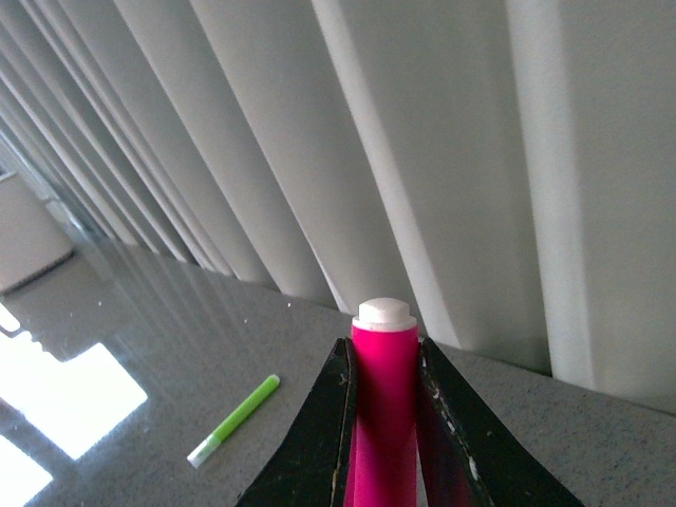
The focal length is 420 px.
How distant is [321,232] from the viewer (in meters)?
0.502

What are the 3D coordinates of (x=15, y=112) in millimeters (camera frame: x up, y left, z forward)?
(323, 712, 918)

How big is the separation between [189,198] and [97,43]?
0.231 metres

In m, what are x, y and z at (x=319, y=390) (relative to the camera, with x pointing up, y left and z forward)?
(-0.025, 0.004, 0.078)

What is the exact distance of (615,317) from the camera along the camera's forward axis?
31.6cm

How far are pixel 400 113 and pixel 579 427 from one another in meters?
0.301

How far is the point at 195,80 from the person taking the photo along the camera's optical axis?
0.469 m

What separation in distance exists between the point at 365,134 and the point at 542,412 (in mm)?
291

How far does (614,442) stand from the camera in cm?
33.1

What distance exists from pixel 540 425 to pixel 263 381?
1.015ft

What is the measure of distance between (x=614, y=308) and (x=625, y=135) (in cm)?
13.6

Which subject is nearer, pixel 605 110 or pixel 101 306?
pixel 605 110

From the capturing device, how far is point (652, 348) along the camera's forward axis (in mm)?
330

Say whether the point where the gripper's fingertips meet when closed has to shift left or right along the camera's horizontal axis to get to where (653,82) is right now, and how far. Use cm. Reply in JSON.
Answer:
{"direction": "right", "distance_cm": 16.0}

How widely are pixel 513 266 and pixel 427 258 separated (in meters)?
0.083

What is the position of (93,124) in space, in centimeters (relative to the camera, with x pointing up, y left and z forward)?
(24.5, 44.5, 75.7)

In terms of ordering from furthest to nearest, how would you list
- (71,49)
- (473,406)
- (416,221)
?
(71,49) → (416,221) → (473,406)

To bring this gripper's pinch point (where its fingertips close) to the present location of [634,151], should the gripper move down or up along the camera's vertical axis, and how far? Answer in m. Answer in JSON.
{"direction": "up", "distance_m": 0.085}

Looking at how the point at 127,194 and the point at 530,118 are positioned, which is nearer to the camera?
the point at 530,118

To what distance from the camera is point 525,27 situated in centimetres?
22.1

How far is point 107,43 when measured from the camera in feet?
1.745

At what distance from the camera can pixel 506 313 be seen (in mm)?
444

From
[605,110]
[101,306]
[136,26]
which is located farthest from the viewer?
[101,306]

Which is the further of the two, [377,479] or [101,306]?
[101,306]

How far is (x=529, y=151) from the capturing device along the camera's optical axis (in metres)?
0.263

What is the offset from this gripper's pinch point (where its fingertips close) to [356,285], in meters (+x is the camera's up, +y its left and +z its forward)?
(-0.013, -0.016, 0.453)

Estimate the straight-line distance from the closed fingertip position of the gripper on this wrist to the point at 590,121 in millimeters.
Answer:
219
